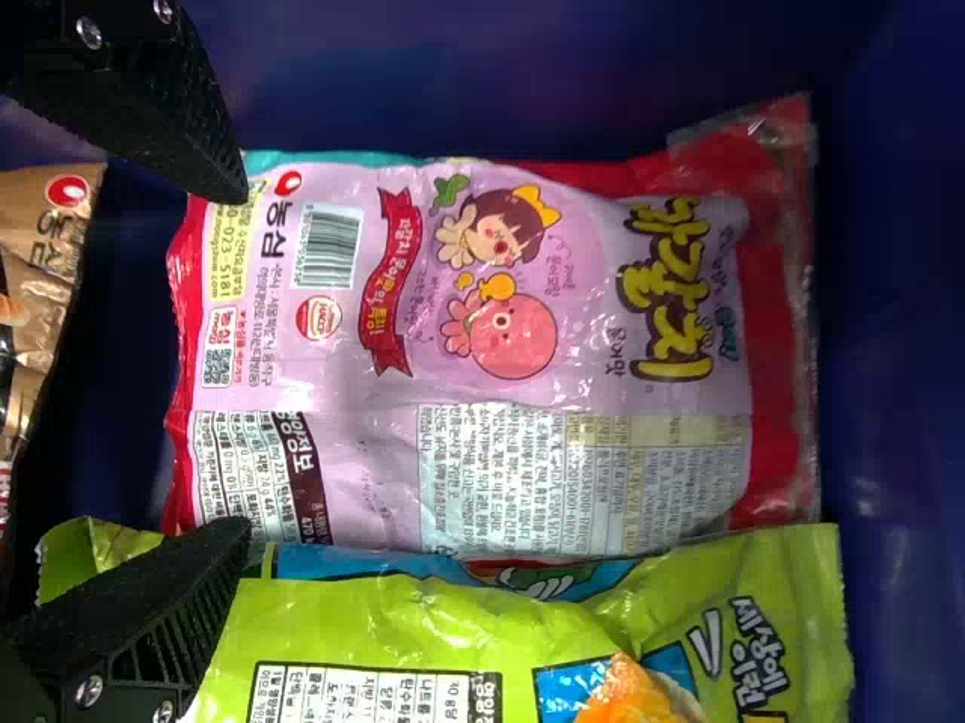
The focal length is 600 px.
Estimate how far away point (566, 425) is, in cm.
18.3
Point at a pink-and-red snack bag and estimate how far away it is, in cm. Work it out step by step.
Position in the image: (471, 357)
Edge pixels: (181, 341), (806, 324)
Size in the image = √((806 − 181)² + (341 − 324)²) = 625 px
Physical size ≈ 21.1 cm
Depth = focal length × physical size ÷ size in the image = 600 × 21.1 ÷ 625 = 20.3 cm
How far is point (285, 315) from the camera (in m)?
0.19
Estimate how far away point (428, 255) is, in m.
0.19
